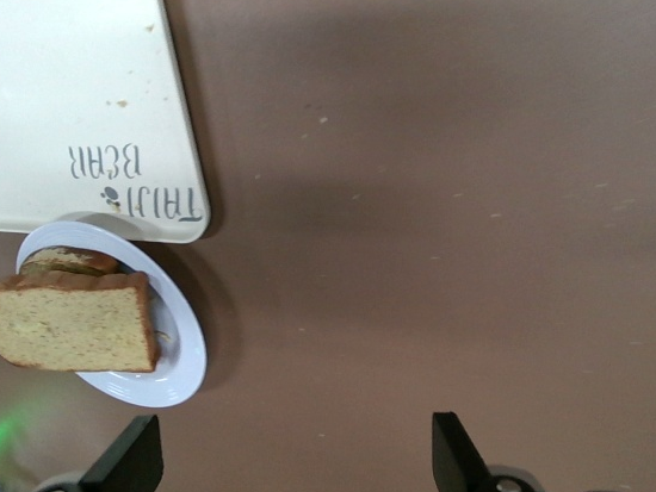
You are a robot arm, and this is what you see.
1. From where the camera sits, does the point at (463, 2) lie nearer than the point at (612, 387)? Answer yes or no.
Yes
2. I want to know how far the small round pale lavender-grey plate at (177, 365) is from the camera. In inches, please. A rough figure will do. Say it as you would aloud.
Eighteen inches
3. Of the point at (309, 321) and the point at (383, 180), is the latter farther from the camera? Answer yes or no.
No
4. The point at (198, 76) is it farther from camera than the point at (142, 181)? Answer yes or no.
No
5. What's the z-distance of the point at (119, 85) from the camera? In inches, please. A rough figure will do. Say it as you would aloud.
Fourteen inches
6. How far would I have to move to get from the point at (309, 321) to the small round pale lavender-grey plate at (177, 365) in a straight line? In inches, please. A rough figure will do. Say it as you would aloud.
Six inches
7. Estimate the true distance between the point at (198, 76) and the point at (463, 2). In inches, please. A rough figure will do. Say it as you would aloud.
Seven inches
